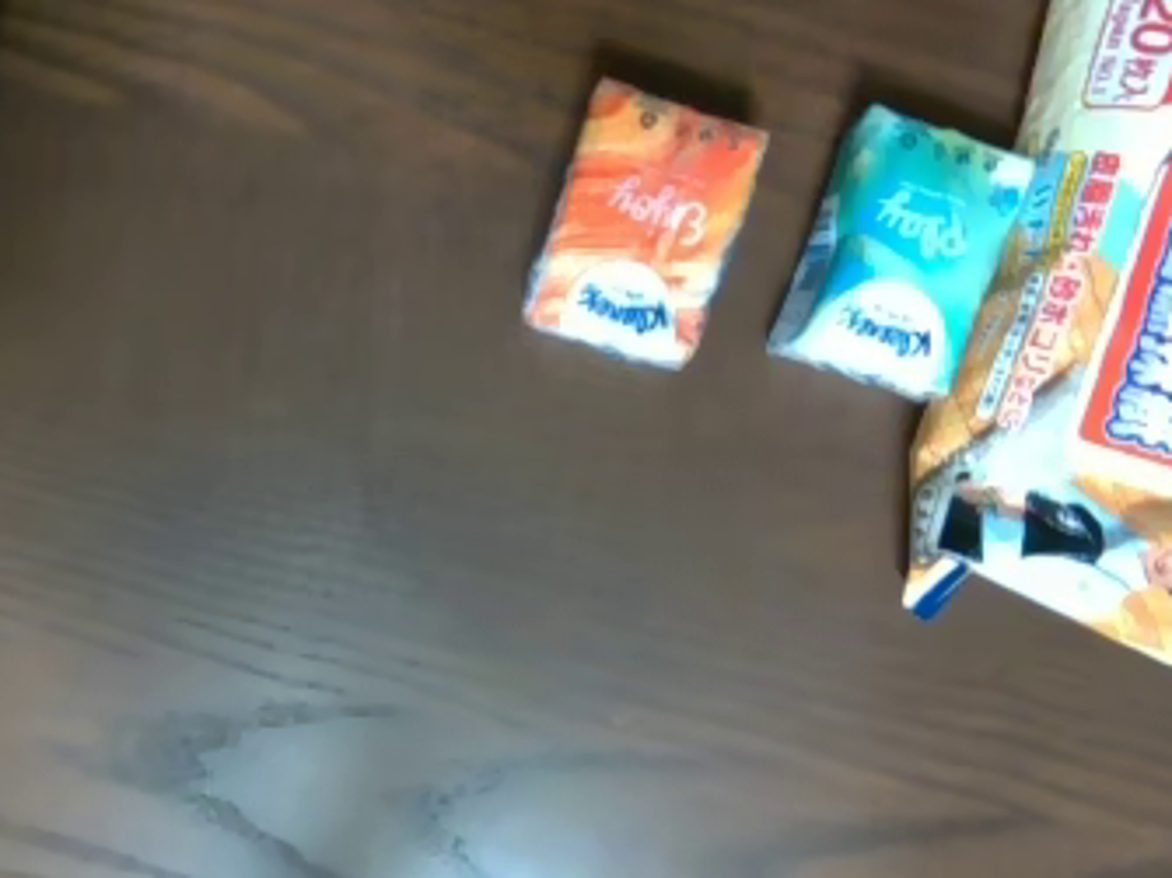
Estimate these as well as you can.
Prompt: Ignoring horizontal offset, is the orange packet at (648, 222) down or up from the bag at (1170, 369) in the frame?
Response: Up

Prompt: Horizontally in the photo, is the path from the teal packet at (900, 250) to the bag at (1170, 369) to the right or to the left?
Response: Right

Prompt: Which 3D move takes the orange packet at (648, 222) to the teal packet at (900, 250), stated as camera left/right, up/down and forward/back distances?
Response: 7.2 centimetres right, then 1.0 centimetres down, then 0.6 centimetres back

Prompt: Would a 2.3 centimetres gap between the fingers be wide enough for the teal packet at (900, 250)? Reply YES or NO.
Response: NO

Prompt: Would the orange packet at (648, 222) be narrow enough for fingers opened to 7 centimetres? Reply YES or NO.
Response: YES

